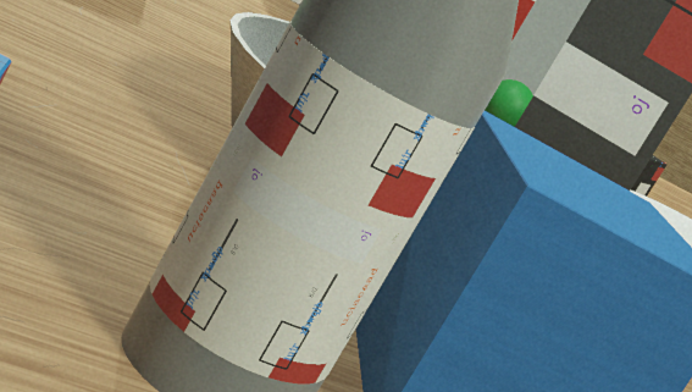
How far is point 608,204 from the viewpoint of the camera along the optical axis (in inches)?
13.00

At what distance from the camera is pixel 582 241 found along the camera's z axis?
0.969ft

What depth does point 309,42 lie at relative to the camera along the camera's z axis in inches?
10.40

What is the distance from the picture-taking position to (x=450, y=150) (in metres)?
0.27

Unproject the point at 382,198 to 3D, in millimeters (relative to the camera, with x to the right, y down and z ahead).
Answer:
(8, 1, 266)

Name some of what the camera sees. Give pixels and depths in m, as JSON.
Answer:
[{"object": "block", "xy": [533, 327], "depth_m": 0.301}, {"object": "ball", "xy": [509, 101], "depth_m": 0.925}]

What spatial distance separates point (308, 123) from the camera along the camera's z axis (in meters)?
0.26

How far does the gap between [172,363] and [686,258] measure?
0.13m

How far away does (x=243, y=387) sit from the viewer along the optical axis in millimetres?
276

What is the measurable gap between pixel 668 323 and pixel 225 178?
0.12 metres

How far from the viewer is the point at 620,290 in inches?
11.78

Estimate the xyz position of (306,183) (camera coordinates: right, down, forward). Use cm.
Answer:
(-0.8, -0.3, 26.3)

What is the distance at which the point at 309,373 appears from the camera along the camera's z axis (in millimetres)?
282
